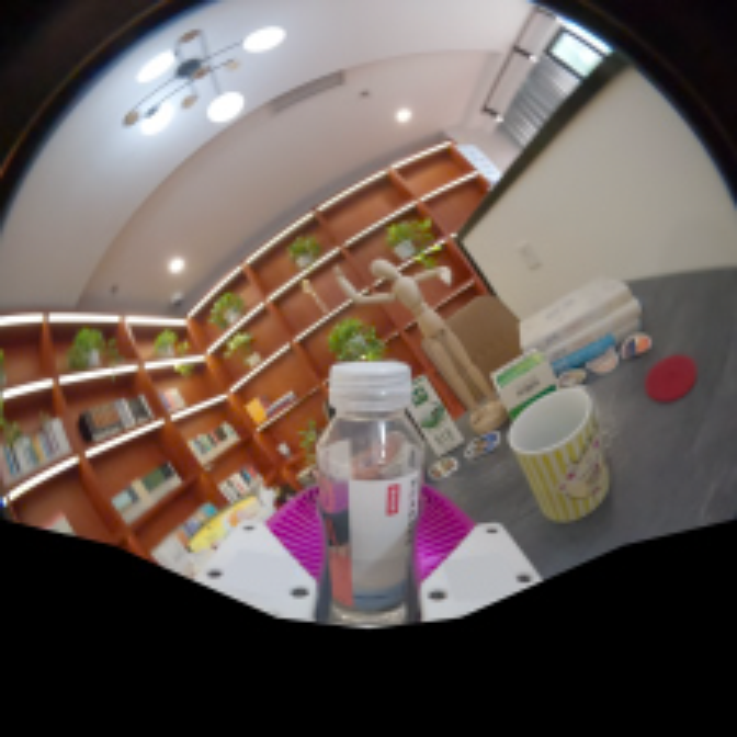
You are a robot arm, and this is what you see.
Of the pale yellow-green mug seen at column 557, row 455 and pixel column 600, row 320, the one farther from the camera is pixel column 600, row 320.
The real-world distance between pixel column 600, row 320 and the pale yellow-green mug seen at column 557, row 455 is approximately 0.3 metres.
Looking at pixel column 179, row 531 and pixel column 192, row 445, the one further back is pixel column 192, row 445.
